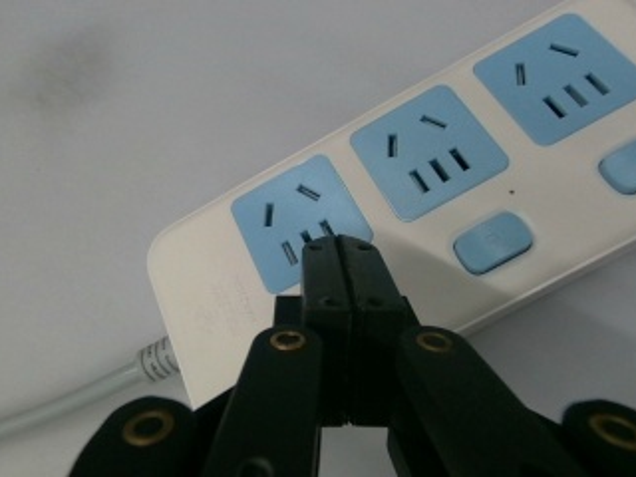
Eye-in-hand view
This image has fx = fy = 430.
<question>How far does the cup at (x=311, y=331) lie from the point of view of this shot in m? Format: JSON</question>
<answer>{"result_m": null}</answer>
